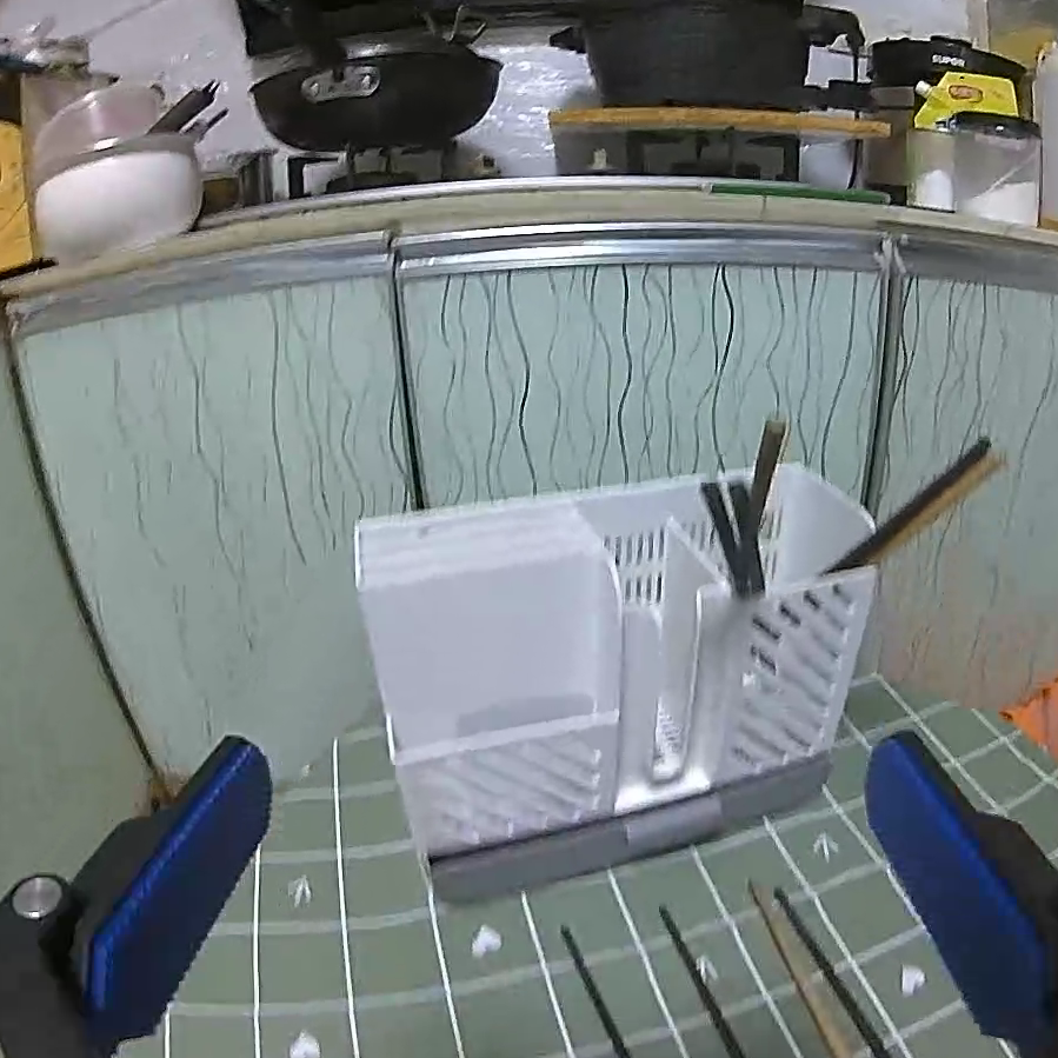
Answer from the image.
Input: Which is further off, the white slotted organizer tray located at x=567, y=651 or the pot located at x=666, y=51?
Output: the pot
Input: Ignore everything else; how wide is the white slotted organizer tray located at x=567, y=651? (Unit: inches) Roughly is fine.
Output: 7 inches
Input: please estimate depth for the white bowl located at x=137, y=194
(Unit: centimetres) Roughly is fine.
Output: 55 centimetres
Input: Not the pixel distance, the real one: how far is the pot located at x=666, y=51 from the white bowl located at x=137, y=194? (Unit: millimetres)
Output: 597 millimetres
